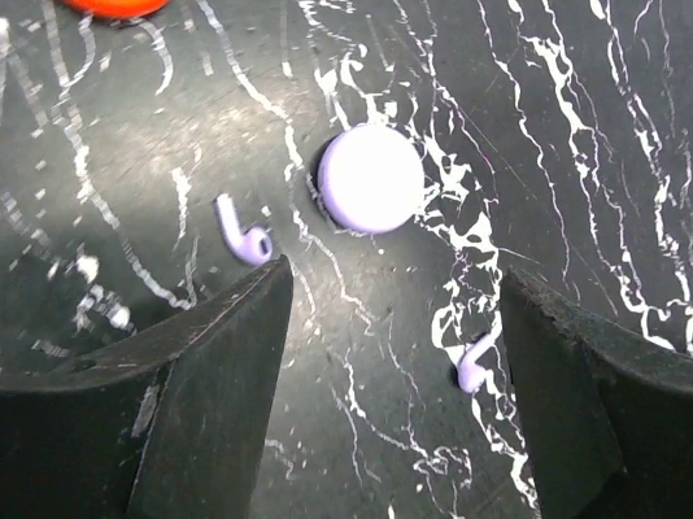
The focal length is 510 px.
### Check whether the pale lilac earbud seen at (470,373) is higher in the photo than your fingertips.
No.

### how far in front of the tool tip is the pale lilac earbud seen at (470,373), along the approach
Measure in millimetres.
For the fingertips to be even with the pale lilac earbud seen at (470,373), the arm must advance 24mm.

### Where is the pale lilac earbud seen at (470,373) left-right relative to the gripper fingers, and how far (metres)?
The side-to-side move that centers the gripper on the pale lilac earbud seen at (470,373) is 0.038m right.

